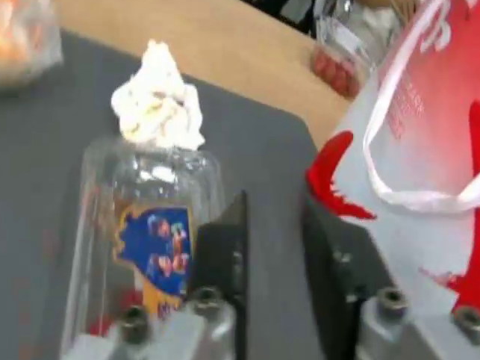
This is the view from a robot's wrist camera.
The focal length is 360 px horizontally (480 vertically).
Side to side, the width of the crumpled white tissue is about 4 inches.
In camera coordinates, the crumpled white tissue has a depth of 14 inches.
